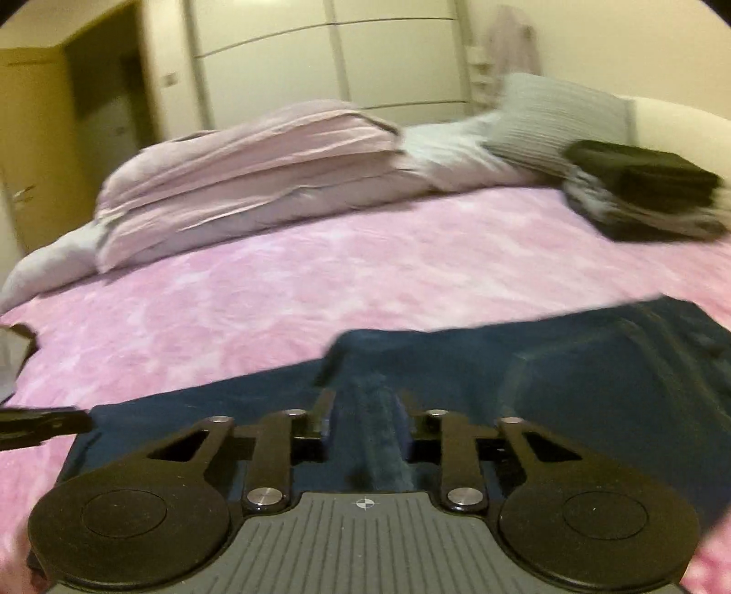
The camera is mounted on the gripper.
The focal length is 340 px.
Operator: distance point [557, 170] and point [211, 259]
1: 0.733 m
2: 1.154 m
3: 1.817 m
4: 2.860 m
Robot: 1
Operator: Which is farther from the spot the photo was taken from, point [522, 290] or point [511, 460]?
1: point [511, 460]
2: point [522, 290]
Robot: 2
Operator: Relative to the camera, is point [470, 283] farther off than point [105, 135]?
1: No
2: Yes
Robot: 1
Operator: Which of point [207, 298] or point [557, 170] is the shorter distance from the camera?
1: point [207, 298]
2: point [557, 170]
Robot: 1
